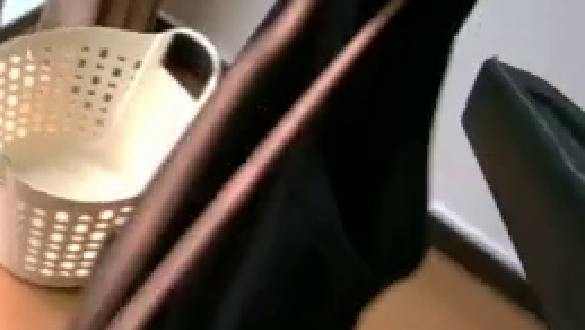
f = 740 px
camera-to-spot at column 10, row 12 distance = 153 centimetres.
line length the spot at column 382, row 328 to the spot at column 68, row 209 = 76 centimetres.
sensor-to-spot at column 91, row 218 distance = 106 centimetres.
sensor-to-spot at column 382, row 328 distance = 155 centimetres.
the spot at column 511, row 281 camera distance = 168 centimetres.
front-most of the spot at column 68, row 209, the spot at column 516, row 288 = The spot at column 68, row 209.
the spot at column 504, row 19 camera distance = 140 centimetres.
line length the spot at column 511, row 281 to the spot at column 504, row 19 = 59 centimetres.
